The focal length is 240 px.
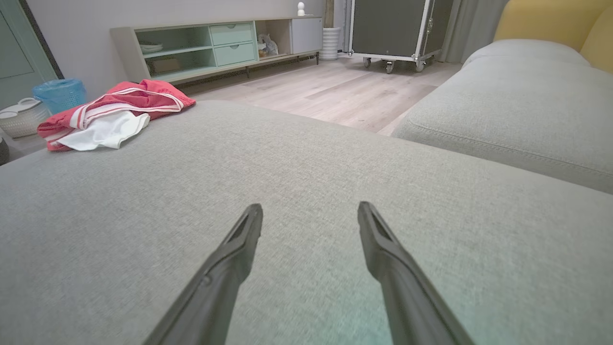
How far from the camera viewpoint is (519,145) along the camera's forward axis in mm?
385

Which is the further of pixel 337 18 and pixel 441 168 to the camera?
pixel 337 18

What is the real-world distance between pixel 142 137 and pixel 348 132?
1.002 feet

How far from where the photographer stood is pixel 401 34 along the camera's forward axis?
2.13 metres

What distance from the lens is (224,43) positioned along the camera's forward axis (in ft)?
6.25

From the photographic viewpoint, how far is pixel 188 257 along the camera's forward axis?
16.6 centimetres

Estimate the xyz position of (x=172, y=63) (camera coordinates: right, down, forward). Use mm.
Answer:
(-1090, -1042, 1883)

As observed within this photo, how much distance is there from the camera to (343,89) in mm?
1926

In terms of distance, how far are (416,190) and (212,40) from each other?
2171 mm

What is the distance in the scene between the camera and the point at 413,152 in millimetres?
285

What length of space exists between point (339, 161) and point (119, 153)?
0.29 m

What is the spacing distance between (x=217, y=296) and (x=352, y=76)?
257.8 cm

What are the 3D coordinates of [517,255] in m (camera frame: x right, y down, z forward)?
(0.140, 0.043, 0.152)

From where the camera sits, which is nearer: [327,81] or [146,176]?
[146,176]

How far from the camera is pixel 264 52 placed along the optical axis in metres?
2.42

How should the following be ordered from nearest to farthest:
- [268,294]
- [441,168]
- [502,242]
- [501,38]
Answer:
[268,294] < [502,242] < [441,168] < [501,38]

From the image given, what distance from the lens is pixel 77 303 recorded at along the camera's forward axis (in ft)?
0.48

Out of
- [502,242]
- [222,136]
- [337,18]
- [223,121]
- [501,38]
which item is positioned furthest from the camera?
[337,18]

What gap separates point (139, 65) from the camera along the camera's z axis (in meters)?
1.57

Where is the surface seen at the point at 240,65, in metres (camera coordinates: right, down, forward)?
(-0.581, -1.104, 2.057)

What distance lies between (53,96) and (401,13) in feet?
8.77

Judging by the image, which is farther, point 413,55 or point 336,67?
point 336,67

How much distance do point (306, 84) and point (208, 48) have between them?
2.734ft
